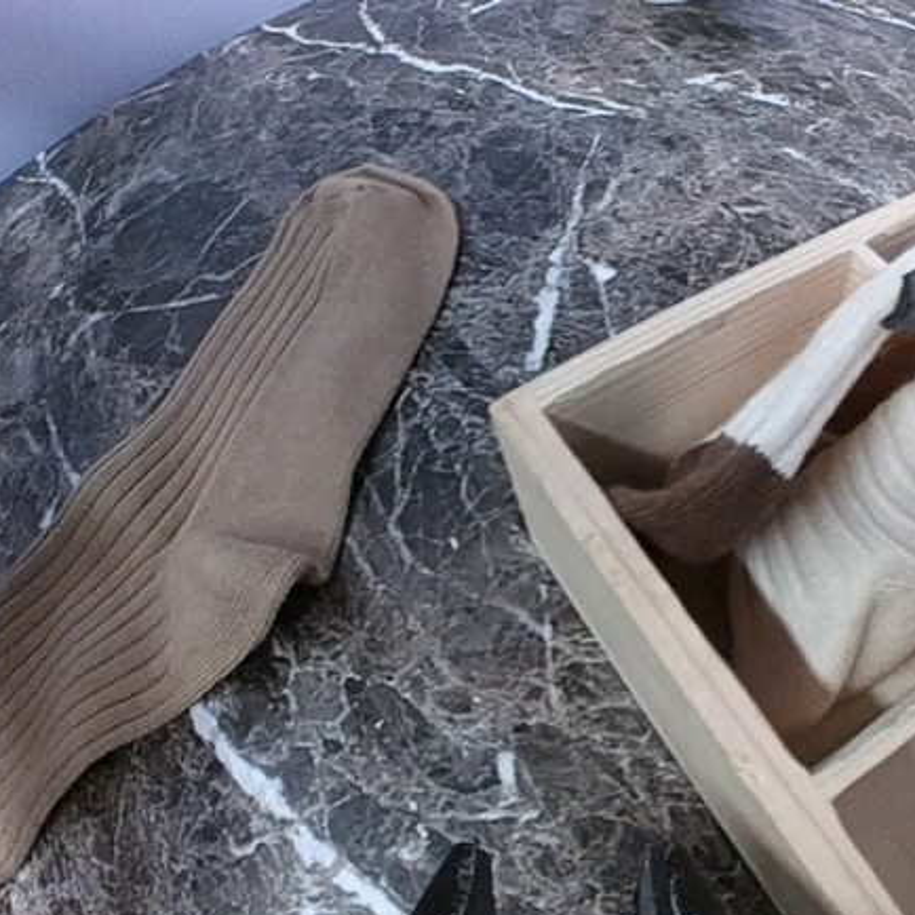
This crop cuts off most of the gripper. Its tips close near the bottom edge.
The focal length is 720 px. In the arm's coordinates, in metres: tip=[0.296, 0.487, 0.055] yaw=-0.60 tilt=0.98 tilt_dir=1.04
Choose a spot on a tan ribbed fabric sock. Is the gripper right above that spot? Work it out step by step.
Tan ribbed fabric sock: at (167, 568)
Where the gripper would land: (589, 878)
Error right in the picture ~ -0.111 m
Error up in the picture ~ 0.071 m
Picture right, in the arm's axes = (cos(yaw), sin(yaw)) = (cos(-0.60), sin(-0.60)) = (0.825, -0.565)
Picture up, in the arm's axes = (-sin(yaw), cos(yaw)) = (0.565, 0.825)
Move = error right * picture right + error up * picture up = -0.111 * (0.825, -0.565) + 0.071 * (0.565, 0.825) = (-0.051, 0.121) m
New position = tip + move = (0.296, 0.487) + (-0.051, 0.121) = (0.245, 0.608) m
Distance to move = sqrt((-0.051)**2 + 0.121**2) = 0.131 m
Lined up (within 0.02 m)? 0.131 >= 0.02, so no
